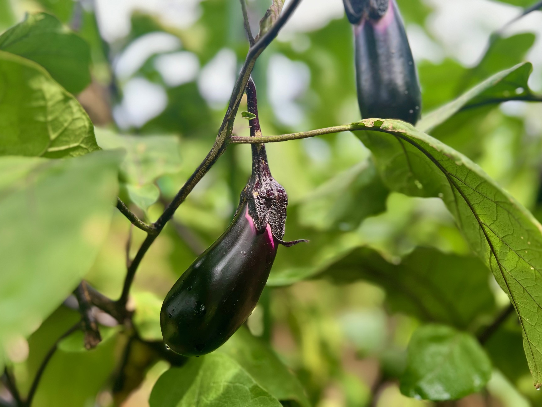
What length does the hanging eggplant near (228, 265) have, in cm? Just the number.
15.4

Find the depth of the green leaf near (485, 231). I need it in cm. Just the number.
37.6

